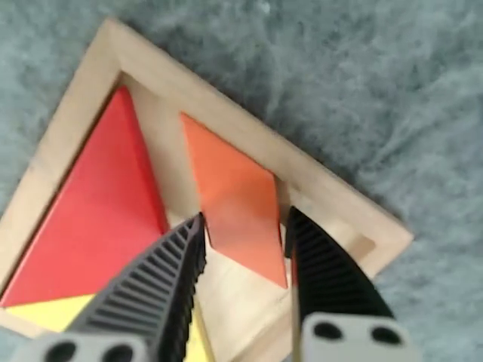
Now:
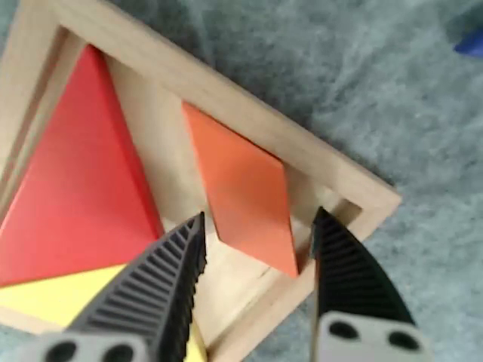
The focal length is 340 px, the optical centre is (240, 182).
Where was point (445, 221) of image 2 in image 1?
[460, 278]
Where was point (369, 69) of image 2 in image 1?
[414, 139]
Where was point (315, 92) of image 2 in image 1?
[364, 153]
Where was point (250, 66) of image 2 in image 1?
[312, 125]
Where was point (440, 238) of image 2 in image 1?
[453, 293]
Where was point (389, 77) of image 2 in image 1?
[429, 148]
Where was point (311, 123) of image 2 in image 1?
[356, 178]
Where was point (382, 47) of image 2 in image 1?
[428, 123]
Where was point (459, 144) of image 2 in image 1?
[481, 212]
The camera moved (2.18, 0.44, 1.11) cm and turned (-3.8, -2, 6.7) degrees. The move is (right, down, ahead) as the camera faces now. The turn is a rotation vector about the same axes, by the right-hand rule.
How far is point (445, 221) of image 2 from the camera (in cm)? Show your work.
In image 1: (460, 278)
Lens distortion: small
Without the rotation = (460, 278) rotated by (3.8, 2, -6.7) degrees = (483, 229)
Disparity in x = 483 − 445 = 38 px
Pixels from centre = 483 − 240 = 243 px
Depth = (focal length × move right − pixels from centre × move ahead) ÷ disparity = (340 × 2.18 − 243 × 1.11) ÷ 38 = (741.2 − 269.73) ÷ 38 = 471.47 ÷ 38 = 12.4 cm
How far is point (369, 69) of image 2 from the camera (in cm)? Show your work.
In image 1: (414, 139)
Lens distortion: small
Without the rotation = (414, 139) rotated by (3.8, 2, -6.7) degrees = (424, 93)
Disparity in x = 424 − 369 = 55 px
Pixels from centre = 424 − 240 = 184 px
Depth = (focal length × move right − pixels from centre × move ahead) ÷ disparity = (340 × 2.18 − 184 × 1.11) ÷ 55 = (741.2 − 204.24) ÷ 55 = 536.96 ÷ 55 = 9.8 cm
